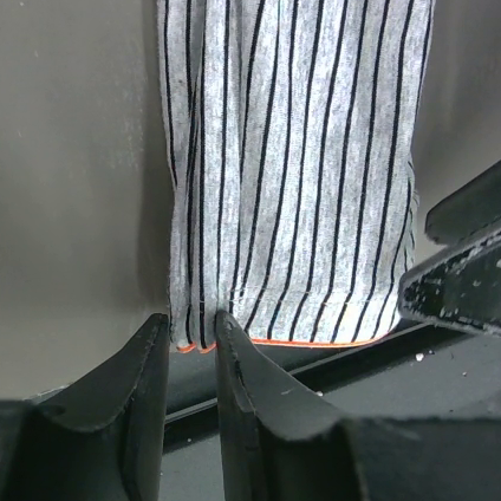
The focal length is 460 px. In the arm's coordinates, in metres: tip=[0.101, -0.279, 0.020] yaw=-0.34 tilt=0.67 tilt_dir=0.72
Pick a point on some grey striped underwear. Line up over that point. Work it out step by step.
Grey striped underwear: pixel (292, 77)
Spot straight below the gripper: (189, 323)
Gap right in the image ≈ 0.025 m
Gap up in the image ≈ 0.074 m
Image right, in the arm's axes = (cos(yaw), sin(yaw)) = (cos(-0.34), sin(-0.34)) = (0.943, -0.333)
Image up, in the arm's axes = (-sin(yaw), cos(yaw)) = (0.333, 0.943)
Move = gap right * image right + gap up * image up = 0.025 * (0.943, -0.333) + 0.074 * (0.333, 0.943) = (0.048, 0.061) m
Target = tip + move = (0.101, -0.279) + (0.048, 0.061) = (0.149, -0.218) m
Distance to move = sqrt(0.048^2 + 0.061^2) = 0.078 m
Lined up to begin with (within 0.02 m)? 0.078 >= 0.02, so no
